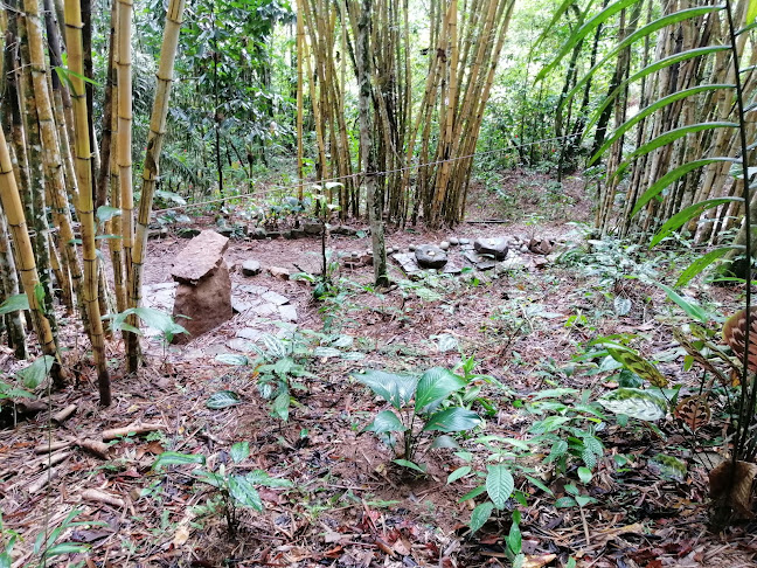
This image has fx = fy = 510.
[request] I'm about to grab the large leafy plant at pixel x=417, y=409. How wide is it?
[reply] Something like 0.44 meters.
[request] how long is the thing, the dead stick at pixel x=131, y=430
[reply] Roughly 0.22 meters at its longest.
[request] For the upright stone slab at pixel x=202, y=285, is its width over 0.24 meters? Answer yes or no.
[reply] Yes
[request] Say the depth of the upright stone slab at pixel x=202, y=285.
[reply] It's 3.18 meters away.
[request] Need to know how long the upright stone slab at pixel x=202, y=285 is before moving on.
[reply] It's about 0.67 meters long.
